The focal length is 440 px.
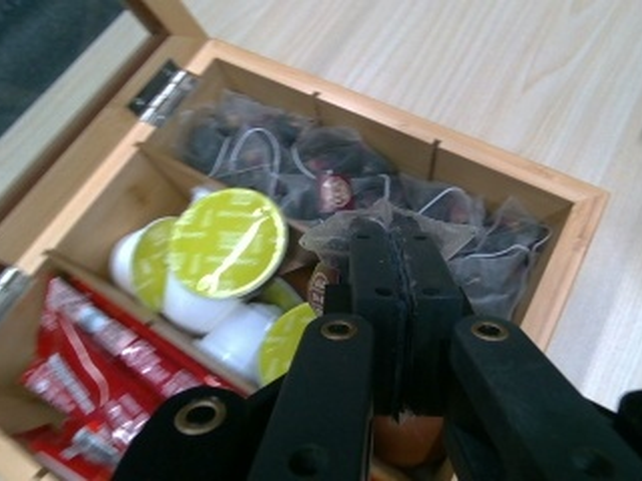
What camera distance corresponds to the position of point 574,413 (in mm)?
53

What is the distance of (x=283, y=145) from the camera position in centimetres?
24.4

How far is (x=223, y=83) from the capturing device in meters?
0.27

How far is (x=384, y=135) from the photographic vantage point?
0.738 ft

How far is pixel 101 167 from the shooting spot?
238 mm

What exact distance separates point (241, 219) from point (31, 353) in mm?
140

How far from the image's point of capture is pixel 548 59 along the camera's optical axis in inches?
12.15

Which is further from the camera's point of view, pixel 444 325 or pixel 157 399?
pixel 157 399

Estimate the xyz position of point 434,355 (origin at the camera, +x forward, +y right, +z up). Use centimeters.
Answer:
(8.1, 2.2, -2.2)

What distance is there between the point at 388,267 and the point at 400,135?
5.56 inches

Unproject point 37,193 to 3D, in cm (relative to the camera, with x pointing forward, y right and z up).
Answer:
(22.3, -13.9, 2.3)

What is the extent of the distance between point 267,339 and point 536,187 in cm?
13.7

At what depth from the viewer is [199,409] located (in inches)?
2.42

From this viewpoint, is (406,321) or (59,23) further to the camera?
(59,23)

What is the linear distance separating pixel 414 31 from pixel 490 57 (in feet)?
0.21

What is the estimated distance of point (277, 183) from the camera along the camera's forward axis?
233 millimetres

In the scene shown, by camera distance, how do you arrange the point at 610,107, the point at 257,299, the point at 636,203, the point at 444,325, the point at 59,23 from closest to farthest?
1. the point at 444,325
2. the point at 257,299
3. the point at 636,203
4. the point at 610,107
5. the point at 59,23

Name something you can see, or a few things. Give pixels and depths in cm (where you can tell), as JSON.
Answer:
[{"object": "mesh tea bag", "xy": [328, 235]}, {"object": "open wooden tea box", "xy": [570, 201], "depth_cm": 18.5}]
